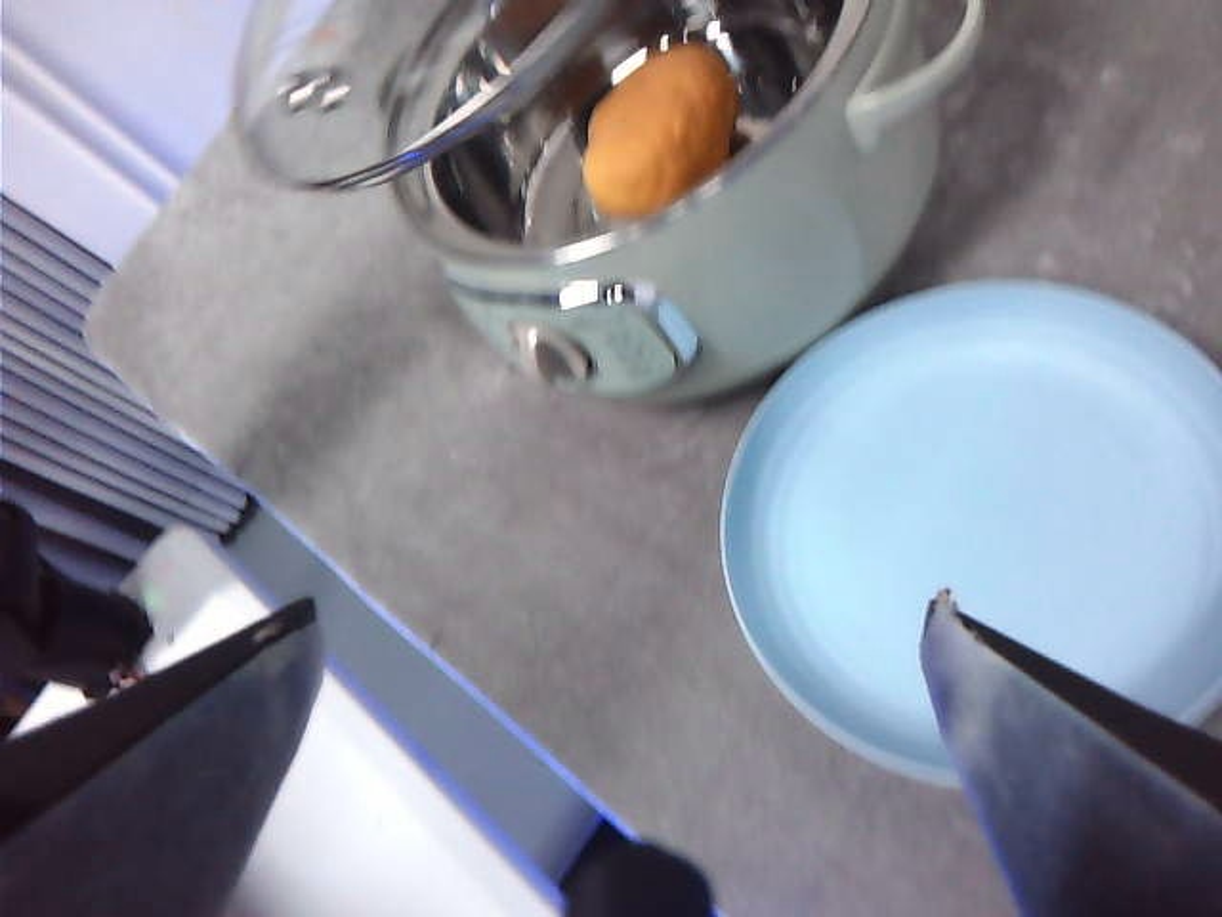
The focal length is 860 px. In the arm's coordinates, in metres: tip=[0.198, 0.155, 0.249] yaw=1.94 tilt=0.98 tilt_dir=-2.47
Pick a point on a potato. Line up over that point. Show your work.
Potato: pixel (659, 127)
Spot straight below the gripper: (874, 833)
Offset right in the picture ≈ -0.040 m
Offset up in the picture ≈ 0.280 m
Picture right, in the arm's axes = (cos(yaw), sin(yaw)) = (cos(1.94), sin(1.94)) = (-0.361, 0.933)
Picture up, in the arm's axes = (-sin(yaw), cos(yaw)) = (-0.933, -0.361)
Move = offset right × picture right + offset up × picture up = -0.040 × (-0.361, 0.933) + 0.280 × (-0.933, -0.361) = (-0.247, -0.138) m
Goal = tip + move = (0.198, 0.155) + (-0.247, -0.138) = (-0.049, 0.017) m
Length of the move = √((-0.247)² + (-0.138)²) = 0.283 m
Lined up before moving (within 0.02 m)? 0.283 ≥ 0.02, so no
